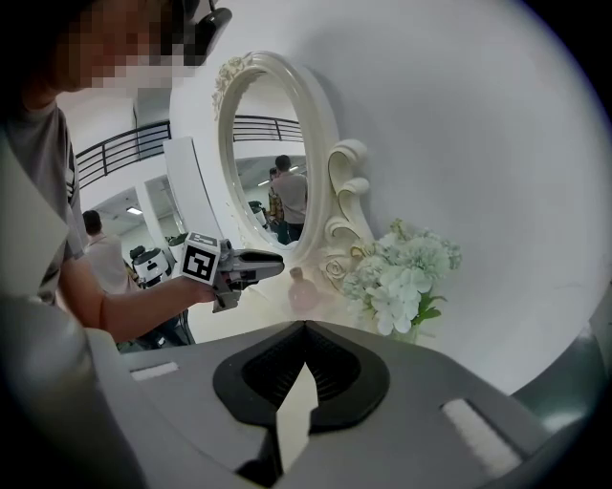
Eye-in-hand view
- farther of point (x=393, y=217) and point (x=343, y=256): point (x=343, y=256)
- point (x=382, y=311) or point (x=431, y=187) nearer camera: point (x=382, y=311)
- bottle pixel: (x=299, y=292)
